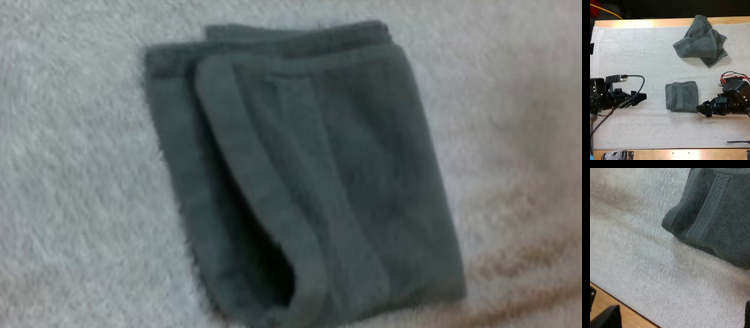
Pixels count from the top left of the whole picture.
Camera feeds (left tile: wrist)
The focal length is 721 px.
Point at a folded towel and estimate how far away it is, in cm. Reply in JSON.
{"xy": [302, 181], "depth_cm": 33.0}
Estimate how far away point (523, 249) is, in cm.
47.5
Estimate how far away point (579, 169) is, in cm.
53.0
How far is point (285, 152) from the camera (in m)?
0.33
